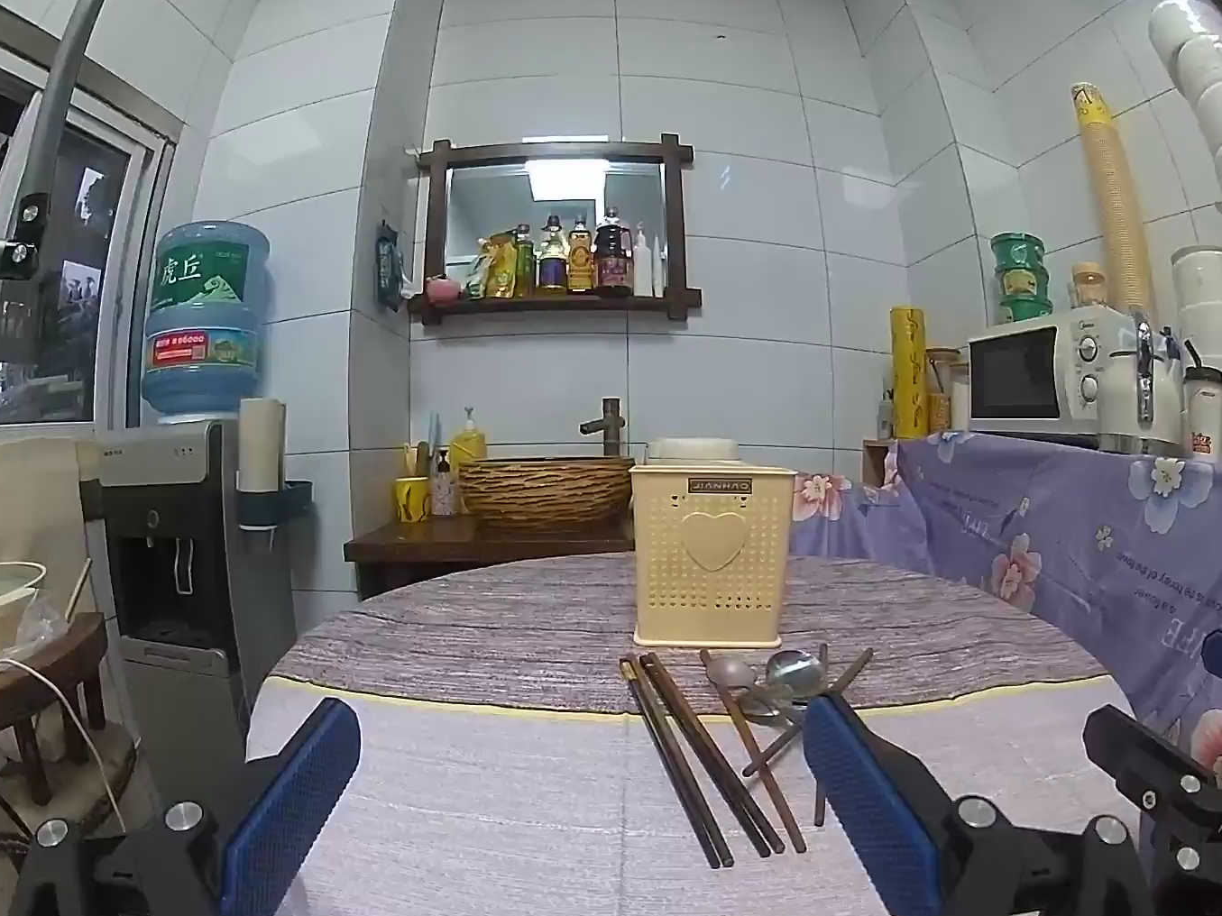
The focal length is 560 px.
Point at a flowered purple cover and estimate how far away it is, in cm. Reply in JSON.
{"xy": [987, 526], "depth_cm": 87.2}
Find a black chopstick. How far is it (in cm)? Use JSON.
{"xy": [662, 737], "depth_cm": 31.9}
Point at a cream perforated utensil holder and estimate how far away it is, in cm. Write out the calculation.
Pixel: (712, 530)
Edges: (635, 553), (786, 557)
Apparent size = sqrt((786 - 635)^2 + (557 - 553)^2) = 151 px
True size: about 13.0 cm
Depth = focal length * true size / apparent size = 560 * 13.0 / 151 = 48.2 cm
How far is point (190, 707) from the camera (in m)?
0.846
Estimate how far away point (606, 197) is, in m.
1.346
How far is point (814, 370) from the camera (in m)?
1.416
